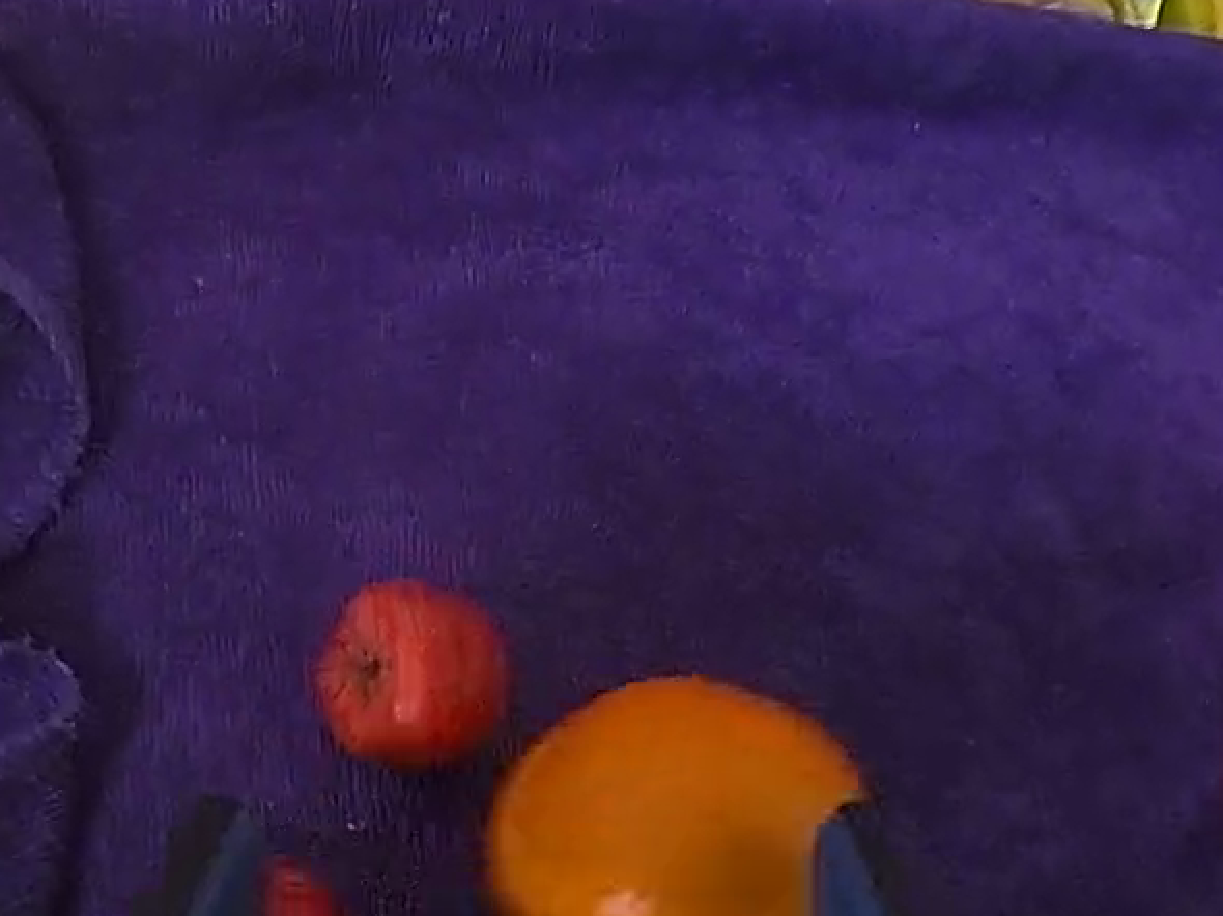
Query: If the purple towel @ (956, 380) stays put, does the small red fruit @ (415, 678) need a nudge closer to the camera or farther from the camera to meet it?
Options: farther | closer
Result: farther
Query: Toward which side of the frame must the small red fruit @ (415, 678) be moved to get to the purple towel @ (956, 380)? Say left or right.
Options: left | right
Result: right
Query: Estimate the width of the small red fruit @ (415, 678): is it below 0.4 inches?
Options: Yes | No
Result: No
Query: To get to the small red fruit @ (415, 678), what vertical direction in the photo does the purple towel @ (956, 380) need to move in?
Options: up | down
Result: down
